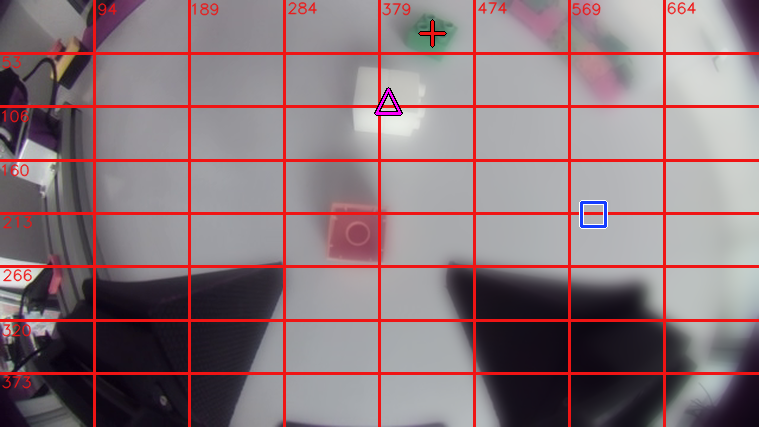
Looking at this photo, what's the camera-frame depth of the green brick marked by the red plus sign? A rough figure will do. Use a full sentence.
The green brick marked by the red plus sign has a depth from the camera of 18 centimetres.

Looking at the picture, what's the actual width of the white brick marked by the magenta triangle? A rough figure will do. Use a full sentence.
The physical width of the white brick marked by the magenta triangle comes out to 4 centimetres.

